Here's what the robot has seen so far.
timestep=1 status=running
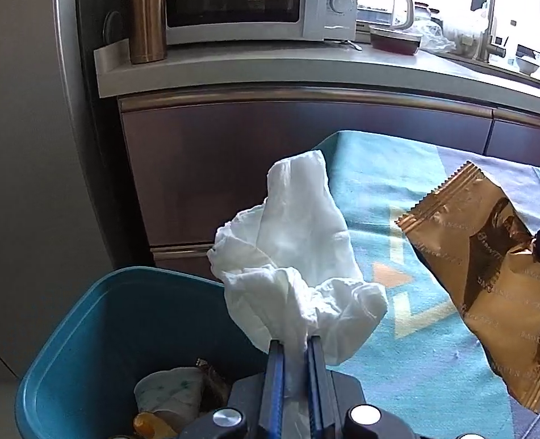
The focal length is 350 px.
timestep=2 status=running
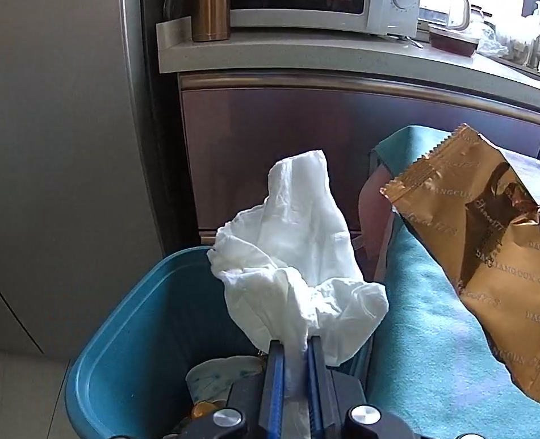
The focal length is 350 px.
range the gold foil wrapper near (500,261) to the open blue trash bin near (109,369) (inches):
10.7
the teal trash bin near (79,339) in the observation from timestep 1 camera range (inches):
10.8
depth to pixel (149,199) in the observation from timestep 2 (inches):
21.9
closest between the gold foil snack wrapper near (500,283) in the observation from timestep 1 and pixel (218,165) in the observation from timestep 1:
gold foil snack wrapper near (500,283) in the observation from timestep 1
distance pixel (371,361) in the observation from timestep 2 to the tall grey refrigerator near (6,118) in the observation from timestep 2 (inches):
24.6
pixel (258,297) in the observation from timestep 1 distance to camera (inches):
4.9
